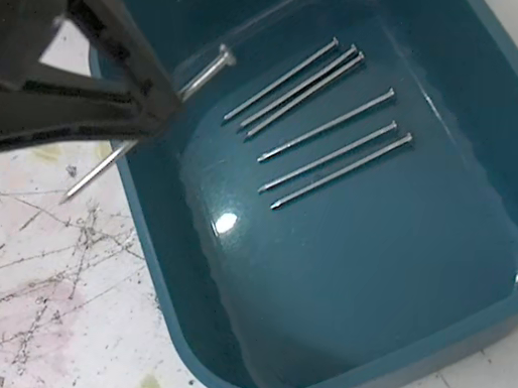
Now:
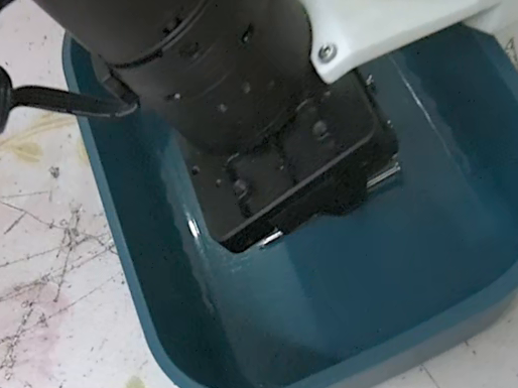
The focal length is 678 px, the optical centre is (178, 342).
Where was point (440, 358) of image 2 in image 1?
[457, 366]
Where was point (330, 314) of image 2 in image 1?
[347, 320]
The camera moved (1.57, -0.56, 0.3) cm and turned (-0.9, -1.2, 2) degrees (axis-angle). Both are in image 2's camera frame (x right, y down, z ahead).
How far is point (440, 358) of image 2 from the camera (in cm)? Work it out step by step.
Same point in image 1: (457, 366)
Lens distortion: small
Corrected for the turn = (457, 366) rotated by (0.9, 1.2, -2) degrees = (474, 345)
Disparity in x = 474 - 440 = 34 px
Pixels from centre = 474 - 178 = 296 px
Depth = (focal length · move right - pixels from centre · move ahead) / disparity = (678 · 1.57 - 296 · 0.3) / 34 = (1064.46 - 88.8) / 34 = 975.66 / 34 = 28.7 cm
